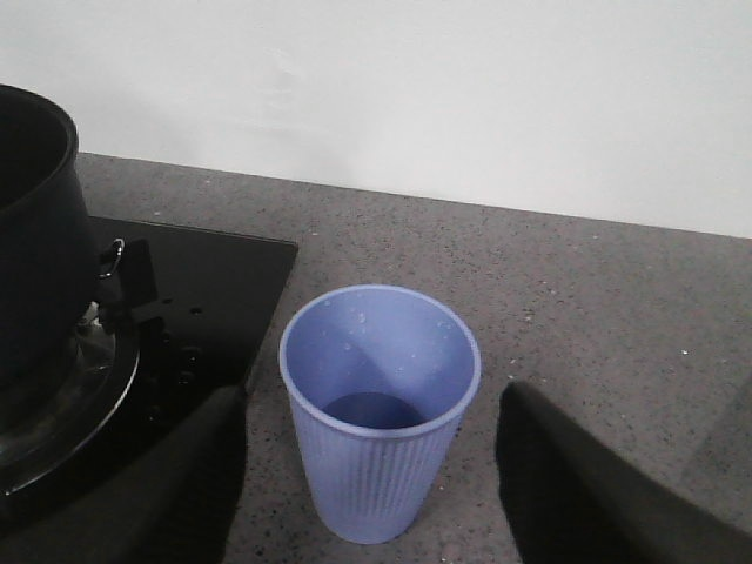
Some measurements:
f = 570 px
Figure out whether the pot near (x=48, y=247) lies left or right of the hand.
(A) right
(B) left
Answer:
B
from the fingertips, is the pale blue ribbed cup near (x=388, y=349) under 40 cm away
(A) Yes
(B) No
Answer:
A
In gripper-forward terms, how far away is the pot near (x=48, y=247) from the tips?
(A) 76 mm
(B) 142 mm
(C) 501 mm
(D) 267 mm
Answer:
B
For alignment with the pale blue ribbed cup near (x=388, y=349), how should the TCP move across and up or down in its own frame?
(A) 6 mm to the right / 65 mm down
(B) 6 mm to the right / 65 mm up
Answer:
A
